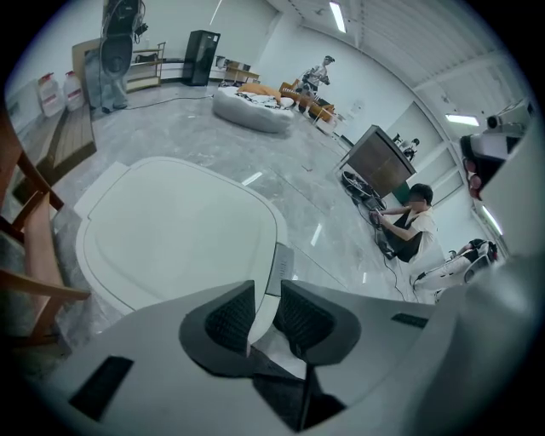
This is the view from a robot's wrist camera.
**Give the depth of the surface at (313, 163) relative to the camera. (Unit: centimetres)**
131.9 cm

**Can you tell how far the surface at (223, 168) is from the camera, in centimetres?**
74.8 cm

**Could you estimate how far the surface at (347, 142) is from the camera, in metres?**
3.442 m

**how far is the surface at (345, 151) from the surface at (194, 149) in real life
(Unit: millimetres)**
3070 mm

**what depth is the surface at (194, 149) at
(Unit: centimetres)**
73.2 cm

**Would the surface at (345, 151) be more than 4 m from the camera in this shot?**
nope

